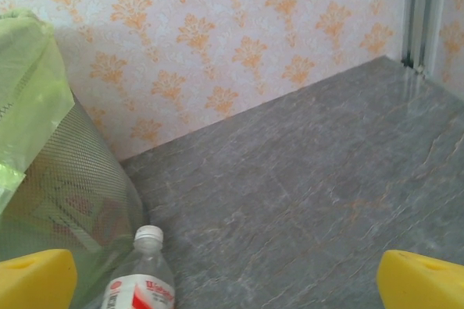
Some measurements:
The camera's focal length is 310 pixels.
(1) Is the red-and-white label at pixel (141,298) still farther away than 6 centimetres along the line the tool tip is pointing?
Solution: Yes.
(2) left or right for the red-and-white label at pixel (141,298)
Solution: Left.
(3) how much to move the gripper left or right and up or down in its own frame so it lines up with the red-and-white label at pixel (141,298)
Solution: 7.8 centimetres left / 17.3 centimetres down.
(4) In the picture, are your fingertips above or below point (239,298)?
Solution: Above.
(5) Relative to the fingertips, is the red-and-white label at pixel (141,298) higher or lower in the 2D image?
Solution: Lower.
